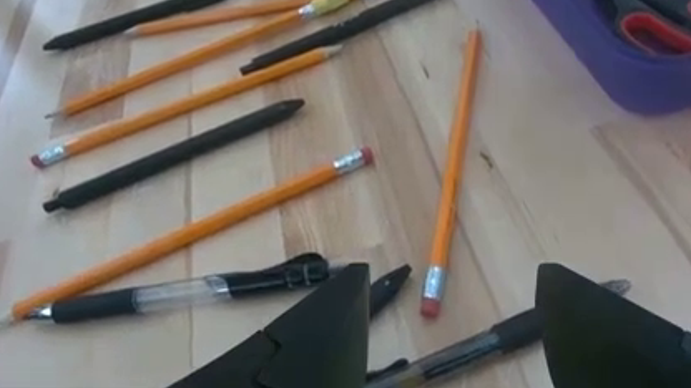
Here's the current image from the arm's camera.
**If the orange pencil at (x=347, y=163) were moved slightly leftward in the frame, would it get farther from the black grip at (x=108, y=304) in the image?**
no

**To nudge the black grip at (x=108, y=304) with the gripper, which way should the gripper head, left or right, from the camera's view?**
left

